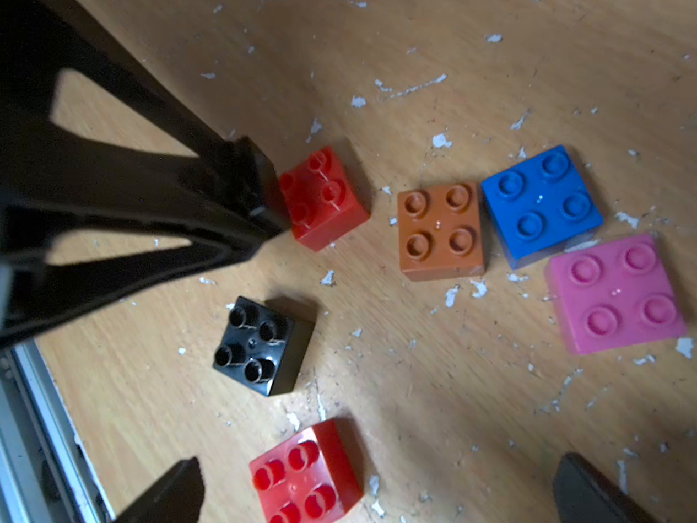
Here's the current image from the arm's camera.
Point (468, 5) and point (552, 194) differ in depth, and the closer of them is point (552, 194).
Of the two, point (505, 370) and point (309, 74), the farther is point (309, 74).
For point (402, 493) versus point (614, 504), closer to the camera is point (614, 504).
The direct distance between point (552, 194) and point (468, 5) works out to 0.11 m.
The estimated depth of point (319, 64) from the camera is 0.20 m.
